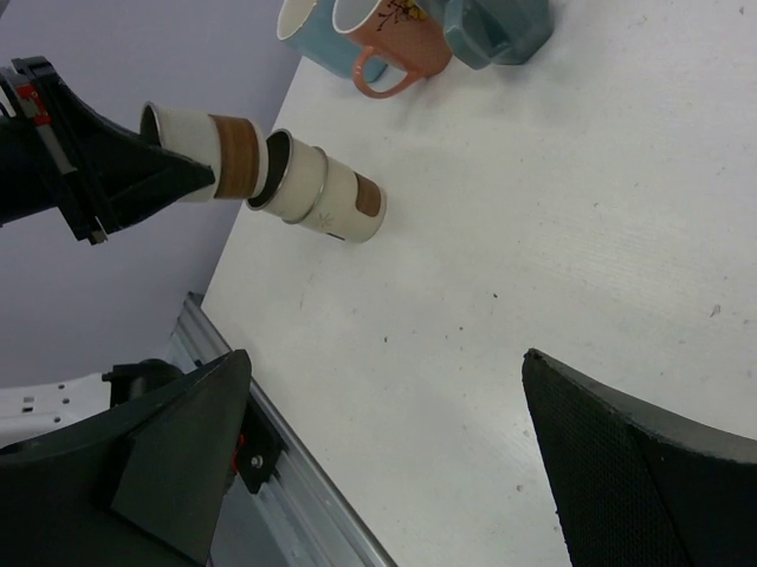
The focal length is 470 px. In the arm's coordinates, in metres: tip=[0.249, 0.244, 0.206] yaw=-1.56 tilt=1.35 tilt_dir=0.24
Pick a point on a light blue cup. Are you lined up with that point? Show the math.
Light blue cup: pixel (305, 28)
Going straight down, the gripper lands at: (616, 404)
Gap right in the image ≈ -0.187 m
Gap up in the image ≈ 0.372 m
Image right, in the arm's axes = (cos(yaw), sin(yaw)) = (cos(-1.56), sin(-1.56)) = (0.011, -1.000)
Image up, in the arm's axes = (-sin(yaw), cos(yaw)) = (1.000, 0.011)
Move = gap right × image right + gap up × image up = -0.187 × (0.011, -1.000) + 0.372 × (1.000, 0.011) = (0.370, 0.191) m
Target = tip + move = (0.249, 0.244) + (0.370, 0.191) = (0.619, 0.435) m
Distance to move = √(0.370² + 0.191²) = 0.416 m
Lined up (within 0.02 m)? 0.416 ≥ 0.02, so no
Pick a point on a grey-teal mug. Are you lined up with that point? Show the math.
Grey-teal mug: pixel (500, 32)
Going straight down, the gripper lands at: (616, 404)
Gap right in the image ≈ -0.014 m
Gap up in the image ≈ 0.269 m
Image right, in the arm's axes = (cos(yaw), sin(yaw)) = (cos(-1.56), sin(-1.56)) = (0.011, -1.000)
Image up, in the arm's axes = (-sin(yaw), cos(yaw)) = (1.000, 0.011)
Move = gap right × image right + gap up × image up = -0.014 × (0.011, -1.000) + 0.269 × (1.000, 0.011) = (0.269, 0.017) m
Target = tip + move = (0.249, 0.244) + (0.269, 0.017) = (0.518, 0.261) m
Distance to move = √(0.269² + 0.017²) = 0.270 m
Lined up (within 0.02 m)? 0.270 ≥ 0.02, so no
